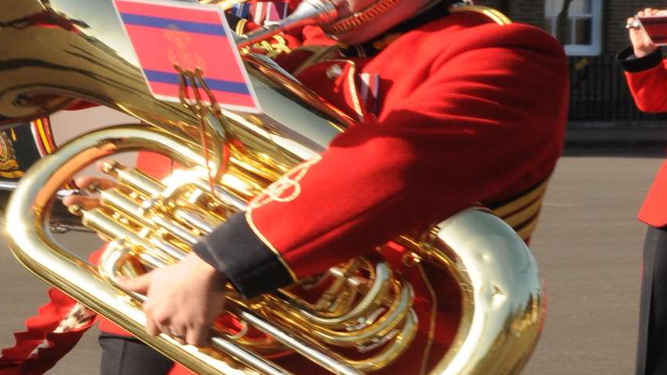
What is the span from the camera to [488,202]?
612cm

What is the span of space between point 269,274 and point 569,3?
51.2m

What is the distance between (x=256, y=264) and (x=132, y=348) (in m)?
2.68

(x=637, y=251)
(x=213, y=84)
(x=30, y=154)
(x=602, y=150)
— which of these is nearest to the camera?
(x=213, y=84)

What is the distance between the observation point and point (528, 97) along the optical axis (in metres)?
5.99

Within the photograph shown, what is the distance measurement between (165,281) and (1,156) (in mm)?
2722

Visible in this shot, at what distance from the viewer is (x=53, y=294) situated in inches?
349

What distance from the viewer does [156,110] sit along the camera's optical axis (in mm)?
6051

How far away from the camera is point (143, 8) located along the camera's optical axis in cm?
595

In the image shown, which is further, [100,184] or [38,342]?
[38,342]

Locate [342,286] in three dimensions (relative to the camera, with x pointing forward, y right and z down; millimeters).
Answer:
(5962, 13, 142)

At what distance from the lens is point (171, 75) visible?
585cm

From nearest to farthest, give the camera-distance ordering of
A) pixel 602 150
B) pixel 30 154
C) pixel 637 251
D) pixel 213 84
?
pixel 213 84
pixel 30 154
pixel 637 251
pixel 602 150

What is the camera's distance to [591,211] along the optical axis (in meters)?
31.7

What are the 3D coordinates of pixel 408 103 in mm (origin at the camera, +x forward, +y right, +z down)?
(5934, 107, -120)

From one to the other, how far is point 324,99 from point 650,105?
8790 mm

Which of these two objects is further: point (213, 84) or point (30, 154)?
point (30, 154)

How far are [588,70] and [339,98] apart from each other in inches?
2136

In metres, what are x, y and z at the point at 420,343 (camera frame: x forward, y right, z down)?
(5.82, 0.12, 0.22)

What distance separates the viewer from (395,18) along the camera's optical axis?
6.24 meters

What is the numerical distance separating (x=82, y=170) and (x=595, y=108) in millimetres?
54174

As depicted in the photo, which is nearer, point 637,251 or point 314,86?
point 314,86

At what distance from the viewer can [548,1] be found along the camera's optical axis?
62.0 m
